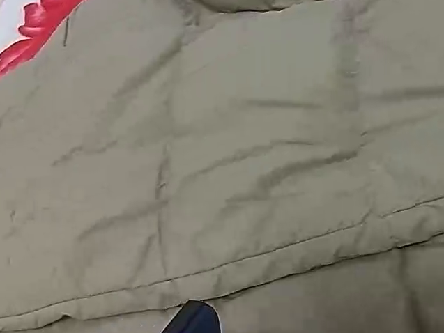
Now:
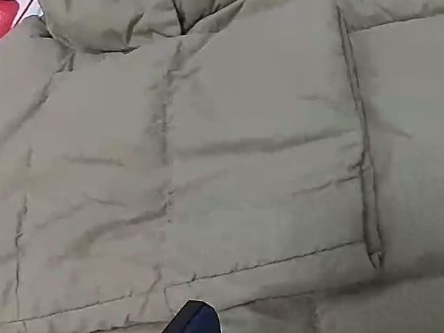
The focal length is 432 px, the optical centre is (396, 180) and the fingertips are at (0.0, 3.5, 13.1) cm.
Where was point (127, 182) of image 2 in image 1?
[319, 123]
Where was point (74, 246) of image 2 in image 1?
[251, 189]
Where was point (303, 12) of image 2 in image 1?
out of view
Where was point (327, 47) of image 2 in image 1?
out of view
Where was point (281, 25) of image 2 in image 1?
out of view
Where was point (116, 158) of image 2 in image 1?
[303, 100]
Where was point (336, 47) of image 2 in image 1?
out of view
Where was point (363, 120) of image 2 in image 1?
out of view
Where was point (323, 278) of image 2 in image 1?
out of view
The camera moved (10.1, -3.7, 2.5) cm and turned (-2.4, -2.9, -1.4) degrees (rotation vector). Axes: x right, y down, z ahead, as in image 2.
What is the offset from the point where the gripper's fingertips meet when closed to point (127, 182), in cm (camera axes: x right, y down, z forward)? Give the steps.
In image 1: (319, 123)
Lens distortion: too large to triangulate
Estimated depth ≈ 17.6 cm
Right of the camera ≈ -12.8 cm
Down from the camera ≈ 0.1 cm
Offset = (right, down, depth) - fingertips = (-12.8, 0.1, 17.6) - (0.0, 3.5, 13.1) = (-12.8, -3.4, 4.5) cm
Between the fingers? no
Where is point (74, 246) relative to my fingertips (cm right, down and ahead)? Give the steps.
In image 1: (251, 189)
Lens distortion: too large to triangulate
Estimated depth ≈ 16.4 cm
Right of the camera ≈ -15.6 cm
Down from the camera ≈ 3.2 cm
Offset = (right, down, depth) - fingertips = (-15.6, 3.2, 16.4) - (0.0, 3.5, 13.1) = (-15.6, -0.3, 3.3) cm
Between the fingers? no
